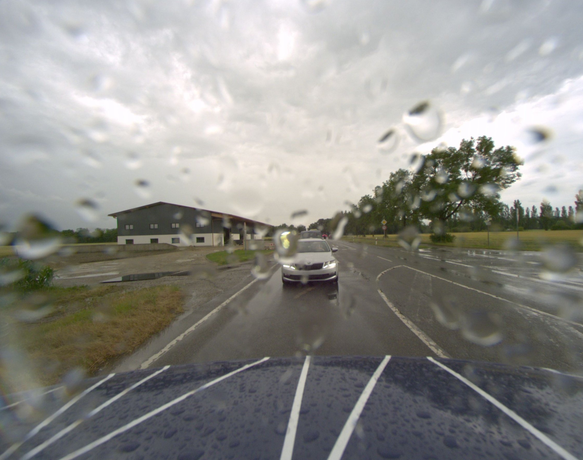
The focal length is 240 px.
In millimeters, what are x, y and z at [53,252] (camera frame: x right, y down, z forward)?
(-40236, 4015, 43457)

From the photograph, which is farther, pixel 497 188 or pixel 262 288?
pixel 497 188

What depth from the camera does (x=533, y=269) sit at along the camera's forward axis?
376 inches

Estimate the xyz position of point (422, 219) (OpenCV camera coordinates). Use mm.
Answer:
(21583, -1620, 37019)

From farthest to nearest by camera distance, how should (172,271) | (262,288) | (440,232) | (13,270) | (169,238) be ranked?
1. (169,238)
2. (440,232)
3. (172,271)
4. (13,270)
5. (262,288)

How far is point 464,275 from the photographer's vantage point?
8.25 metres

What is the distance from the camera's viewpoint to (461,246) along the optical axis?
75.9 ft

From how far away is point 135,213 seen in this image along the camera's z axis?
189ft

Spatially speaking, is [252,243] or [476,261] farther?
[252,243]

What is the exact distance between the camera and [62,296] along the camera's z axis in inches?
375

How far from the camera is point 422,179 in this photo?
28766 mm

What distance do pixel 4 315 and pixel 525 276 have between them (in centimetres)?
1685

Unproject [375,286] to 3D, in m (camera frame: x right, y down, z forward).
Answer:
(2.63, 1.75, 7.04)

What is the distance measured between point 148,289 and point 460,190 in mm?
30425

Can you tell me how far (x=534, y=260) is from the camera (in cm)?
1233

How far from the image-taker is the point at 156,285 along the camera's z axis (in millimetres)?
11448

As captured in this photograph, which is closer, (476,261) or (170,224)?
(476,261)

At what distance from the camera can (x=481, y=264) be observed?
1109 cm

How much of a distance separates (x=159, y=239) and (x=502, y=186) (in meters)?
63.8

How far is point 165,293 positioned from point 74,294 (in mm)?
5166

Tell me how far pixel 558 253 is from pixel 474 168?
1401cm

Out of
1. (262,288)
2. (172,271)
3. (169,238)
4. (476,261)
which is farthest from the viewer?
(169,238)

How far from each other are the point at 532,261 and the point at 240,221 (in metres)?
71.6
